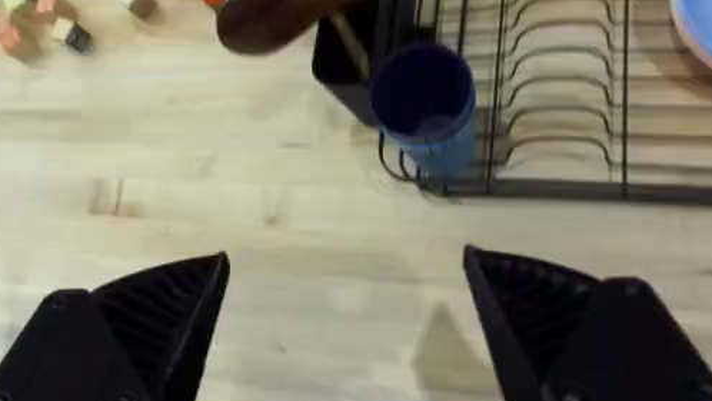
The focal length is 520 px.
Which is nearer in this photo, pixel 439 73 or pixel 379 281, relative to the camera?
pixel 439 73

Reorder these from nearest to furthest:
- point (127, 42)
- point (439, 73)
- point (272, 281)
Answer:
point (439, 73)
point (272, 281)
point (127, 42)

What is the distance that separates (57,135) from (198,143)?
21.0 cm

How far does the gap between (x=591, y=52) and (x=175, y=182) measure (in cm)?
44.9

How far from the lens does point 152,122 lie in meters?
0.621

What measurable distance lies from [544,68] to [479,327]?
251 millimetres

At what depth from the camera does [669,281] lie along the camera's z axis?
430mm

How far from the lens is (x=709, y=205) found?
0.436 meters

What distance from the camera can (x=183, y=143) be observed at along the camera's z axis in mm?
599

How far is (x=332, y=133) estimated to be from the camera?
55.1 cm

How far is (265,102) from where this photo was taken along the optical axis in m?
0.585

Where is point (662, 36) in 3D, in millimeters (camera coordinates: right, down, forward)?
(274, -147, 481)

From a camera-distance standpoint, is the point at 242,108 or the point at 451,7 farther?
the point at 242,108

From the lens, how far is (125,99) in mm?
644

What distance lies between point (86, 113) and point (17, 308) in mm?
250

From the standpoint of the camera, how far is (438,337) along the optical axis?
0.465m

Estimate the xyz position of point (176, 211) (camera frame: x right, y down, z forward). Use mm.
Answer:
(-200, 12, 576)

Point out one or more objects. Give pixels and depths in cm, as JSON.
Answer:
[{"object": "rack", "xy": [562, 93], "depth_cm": 49.4}, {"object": "blue cup", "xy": [426, 105], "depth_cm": 45.7}]
